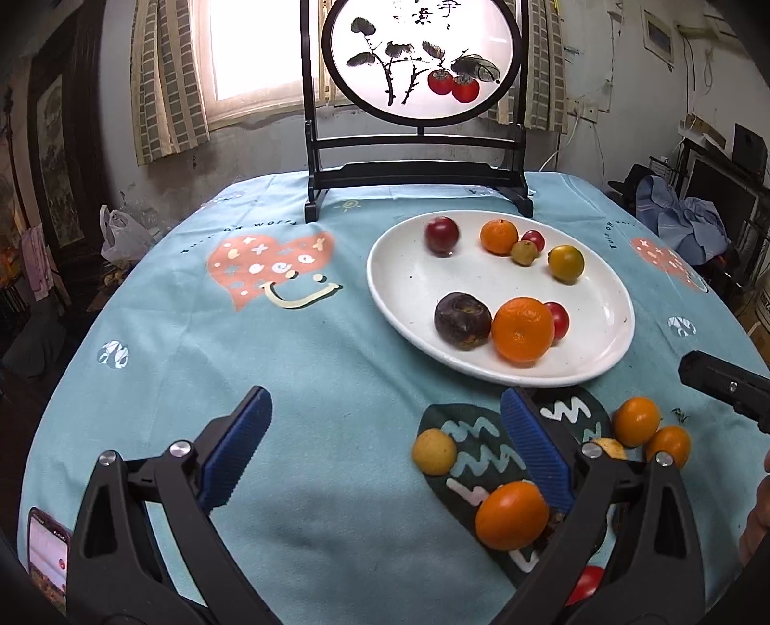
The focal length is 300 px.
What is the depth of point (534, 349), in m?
0.181
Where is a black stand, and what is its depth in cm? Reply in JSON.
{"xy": [509, 181], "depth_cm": 45.7}
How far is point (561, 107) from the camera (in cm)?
71.9
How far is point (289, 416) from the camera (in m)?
0.179
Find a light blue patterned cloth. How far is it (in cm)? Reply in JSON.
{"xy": [332, 524], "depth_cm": 12.7}
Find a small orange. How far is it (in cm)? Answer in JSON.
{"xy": [522, 324], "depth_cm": 18.1}
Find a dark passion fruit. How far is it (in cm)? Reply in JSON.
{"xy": [461, 318], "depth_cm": 20.6}
